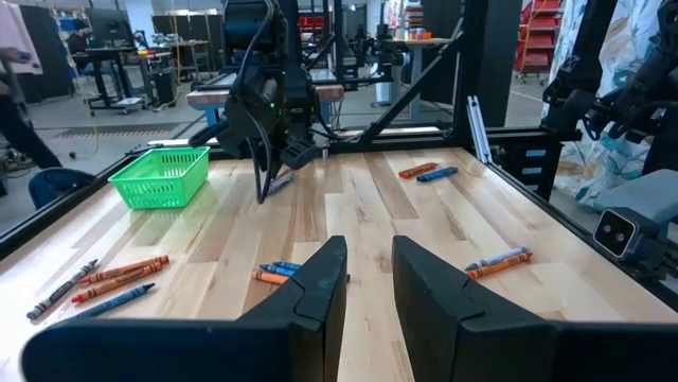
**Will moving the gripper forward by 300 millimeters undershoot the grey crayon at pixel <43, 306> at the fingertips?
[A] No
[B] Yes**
A

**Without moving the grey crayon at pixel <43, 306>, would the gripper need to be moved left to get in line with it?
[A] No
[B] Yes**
B

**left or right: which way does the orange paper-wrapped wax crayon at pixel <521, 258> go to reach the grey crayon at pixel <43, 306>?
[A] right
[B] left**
B

